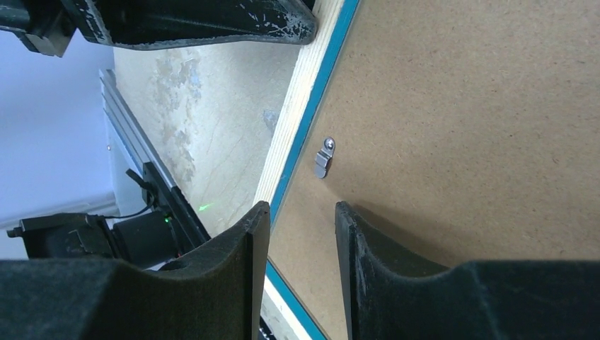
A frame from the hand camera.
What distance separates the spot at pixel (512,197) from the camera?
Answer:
about 10.1cm
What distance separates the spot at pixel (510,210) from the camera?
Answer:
about 10.3cm
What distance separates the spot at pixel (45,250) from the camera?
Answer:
about 27.9cm
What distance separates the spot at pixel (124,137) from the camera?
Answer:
about 48.3cm
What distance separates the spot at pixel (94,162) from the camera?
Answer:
about 58.0cm
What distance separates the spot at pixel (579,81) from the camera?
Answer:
about 8.3cm
